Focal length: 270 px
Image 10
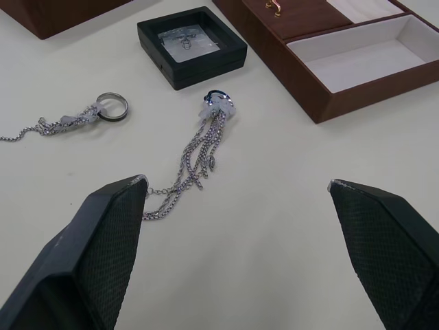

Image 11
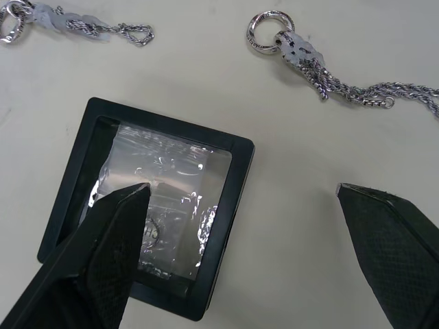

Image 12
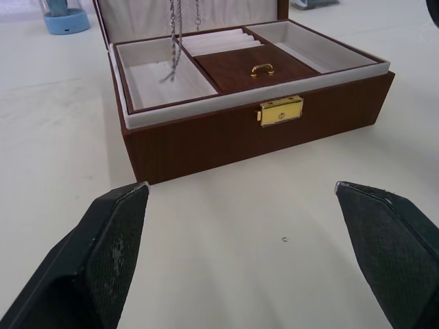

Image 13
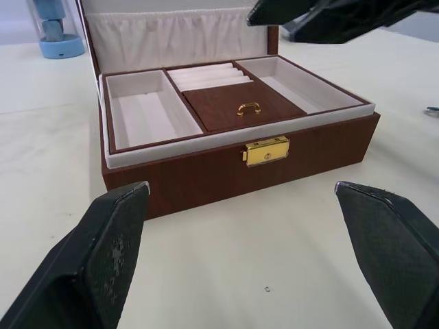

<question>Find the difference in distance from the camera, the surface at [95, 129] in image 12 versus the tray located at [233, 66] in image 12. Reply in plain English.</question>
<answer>The surface at [95, 129] in image 12 sits 43 millimetres further back.</answer>
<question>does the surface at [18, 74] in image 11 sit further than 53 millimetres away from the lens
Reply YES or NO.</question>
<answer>YES.</answer>
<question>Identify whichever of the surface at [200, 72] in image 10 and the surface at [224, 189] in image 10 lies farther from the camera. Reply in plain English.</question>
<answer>That would be the surface at [200, 72] in image 10.</answer>
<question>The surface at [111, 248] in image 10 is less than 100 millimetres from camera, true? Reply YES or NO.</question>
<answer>YES.</answer>
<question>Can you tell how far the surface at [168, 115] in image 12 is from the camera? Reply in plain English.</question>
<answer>Its depth is about 177 millimetres.</answer>
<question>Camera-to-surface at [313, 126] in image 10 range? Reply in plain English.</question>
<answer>The camera is 197 millimetres from the surface at [313, 126] in image 10.</answer>
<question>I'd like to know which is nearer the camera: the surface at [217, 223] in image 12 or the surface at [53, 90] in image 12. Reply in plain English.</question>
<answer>It looks like the surface at [217, 223] in image 12 is nearer.</answer>
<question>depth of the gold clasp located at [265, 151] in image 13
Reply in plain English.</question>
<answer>Somewhere near 197 millimetres.</answer>
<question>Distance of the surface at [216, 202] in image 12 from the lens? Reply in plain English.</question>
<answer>The camera is 189 millimetres from the surface at [216, 202] in image 12.</answer>
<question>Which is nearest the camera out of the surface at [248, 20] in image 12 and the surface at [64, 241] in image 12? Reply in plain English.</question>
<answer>The closer one is the surface at [64, 241] in image 12.</answer>
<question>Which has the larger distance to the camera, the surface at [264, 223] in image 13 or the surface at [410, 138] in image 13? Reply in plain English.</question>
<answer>The surface at [410, 138] in image 13 is more distant.</answer>
